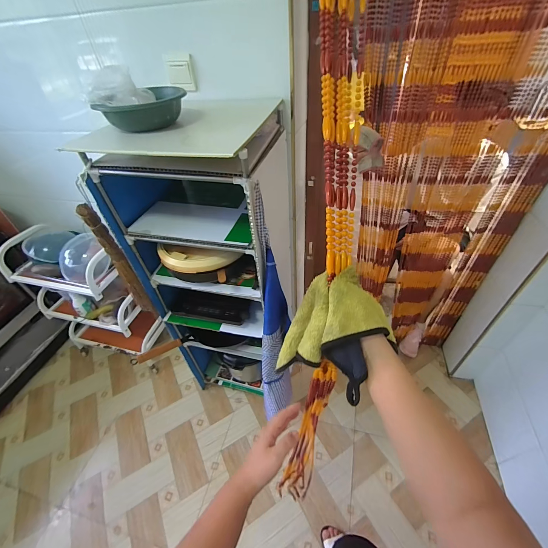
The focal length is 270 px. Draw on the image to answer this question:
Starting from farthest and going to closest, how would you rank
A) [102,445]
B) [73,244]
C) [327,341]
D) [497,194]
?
[102,445] > [73,244] > [497,194] > [327,341]

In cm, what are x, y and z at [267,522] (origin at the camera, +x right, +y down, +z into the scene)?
(-2.6, 102.4, 110.3)

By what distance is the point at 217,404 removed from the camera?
150.9 cm

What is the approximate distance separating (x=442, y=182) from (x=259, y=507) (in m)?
1.523

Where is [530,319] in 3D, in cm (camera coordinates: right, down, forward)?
(103.9, 18.3, 108.7)

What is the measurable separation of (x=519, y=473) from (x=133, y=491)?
5.457 ft

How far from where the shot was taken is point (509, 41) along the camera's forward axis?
719 mm

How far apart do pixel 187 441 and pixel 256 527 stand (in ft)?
1.642

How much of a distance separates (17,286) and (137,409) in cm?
114.9

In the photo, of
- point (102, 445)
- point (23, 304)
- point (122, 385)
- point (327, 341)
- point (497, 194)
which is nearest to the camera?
point (327, 341)

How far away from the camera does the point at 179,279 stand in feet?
2.855

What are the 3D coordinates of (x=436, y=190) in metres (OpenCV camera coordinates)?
(0.613, -0.313, 1.008)

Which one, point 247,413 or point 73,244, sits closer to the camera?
point 73,244

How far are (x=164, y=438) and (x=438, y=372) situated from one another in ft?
5.101

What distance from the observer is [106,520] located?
1.196 metres

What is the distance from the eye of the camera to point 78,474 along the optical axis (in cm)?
132.2

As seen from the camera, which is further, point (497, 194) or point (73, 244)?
point (73, 244)

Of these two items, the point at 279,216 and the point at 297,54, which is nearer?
the point at 297,54

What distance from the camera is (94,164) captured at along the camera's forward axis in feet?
2.138

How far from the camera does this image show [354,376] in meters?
0.370

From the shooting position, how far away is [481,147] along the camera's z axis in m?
0.891

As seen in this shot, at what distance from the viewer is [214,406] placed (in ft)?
4.922

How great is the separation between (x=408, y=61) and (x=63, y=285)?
1709 millimetres
